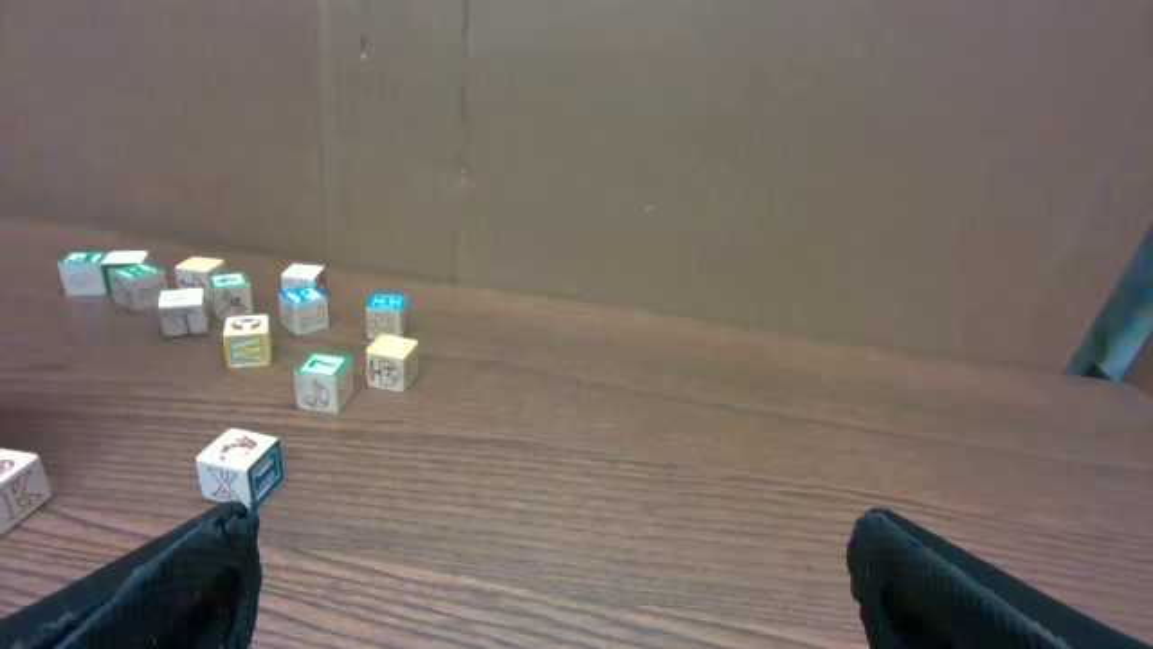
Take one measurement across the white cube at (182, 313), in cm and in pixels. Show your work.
Actual span ≈ 3.7 cm
Endpoints: (180, 288), (184, 333)
Span in pixels = √((184 − 180)² + (333 − 288)²) = 45 px
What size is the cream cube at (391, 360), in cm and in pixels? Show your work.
Actual span ≈ 4.1 cm
Endpoints: (391, 336), (391, 390)
Span in pixels = 390 − 336 = 54 px
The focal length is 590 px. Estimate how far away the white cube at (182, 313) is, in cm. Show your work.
Depth = focal length × actual span ÷ span in pixels = 590 × 3.7 ÷ 45 = 48.5 cm
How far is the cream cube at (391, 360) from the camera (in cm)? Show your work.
Depth = focal length × actual span ÷ span in pixels = 590 × 4.1 ÷ 54 = 44.8 cm
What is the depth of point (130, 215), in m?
0.660
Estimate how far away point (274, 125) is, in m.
0.593
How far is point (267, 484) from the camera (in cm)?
33.1
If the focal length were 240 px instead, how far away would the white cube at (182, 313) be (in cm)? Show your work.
Depth = focal length × actual span ÷ span in pixels = 240 × 3.7 ÷ 45 = 19.7 cm
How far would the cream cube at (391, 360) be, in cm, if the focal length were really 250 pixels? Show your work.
Depth = focal length × actual span ÷ span in pixels = 250 × 4.1 ÷ 54 = 19.0 cm
